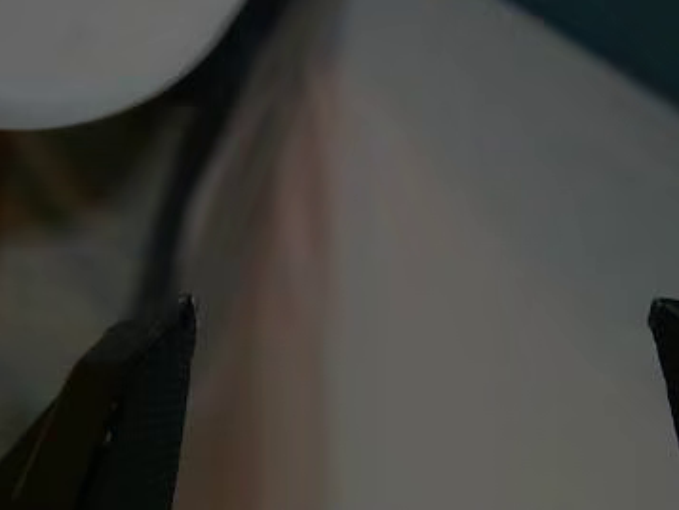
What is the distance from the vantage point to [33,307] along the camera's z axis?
812 millimetres

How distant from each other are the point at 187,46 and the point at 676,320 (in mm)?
413

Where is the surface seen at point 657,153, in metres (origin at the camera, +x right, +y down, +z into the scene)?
(0.344, -0.111, 0.811)

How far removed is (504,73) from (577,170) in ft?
0.393

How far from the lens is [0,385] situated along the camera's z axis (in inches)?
31.25

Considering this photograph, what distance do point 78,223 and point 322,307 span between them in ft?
1.689

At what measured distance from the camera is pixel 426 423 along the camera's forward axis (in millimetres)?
415

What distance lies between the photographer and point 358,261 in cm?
45.9

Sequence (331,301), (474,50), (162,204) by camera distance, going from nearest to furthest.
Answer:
(331,301)
(474,50)
(162,204)

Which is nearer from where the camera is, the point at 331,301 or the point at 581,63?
the point at 331,301

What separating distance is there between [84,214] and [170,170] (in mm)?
144

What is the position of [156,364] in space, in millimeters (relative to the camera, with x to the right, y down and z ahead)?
(-22, 13, 94)

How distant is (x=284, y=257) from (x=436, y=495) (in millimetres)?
170

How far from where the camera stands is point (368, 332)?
0.431 metres

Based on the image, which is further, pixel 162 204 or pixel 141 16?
pixel 162 204

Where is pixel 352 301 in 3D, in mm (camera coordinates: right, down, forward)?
(8, 26, 440)

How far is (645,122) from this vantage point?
83.1 centimetres

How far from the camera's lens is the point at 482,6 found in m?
0.781

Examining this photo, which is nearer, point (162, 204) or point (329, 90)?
point (329, 90)

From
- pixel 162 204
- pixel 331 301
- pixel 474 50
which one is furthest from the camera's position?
pixel 162 204

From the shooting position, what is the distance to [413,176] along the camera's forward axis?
0.531 metres

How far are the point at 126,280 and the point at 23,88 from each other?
465mm

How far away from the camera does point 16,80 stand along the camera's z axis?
0.414 meters
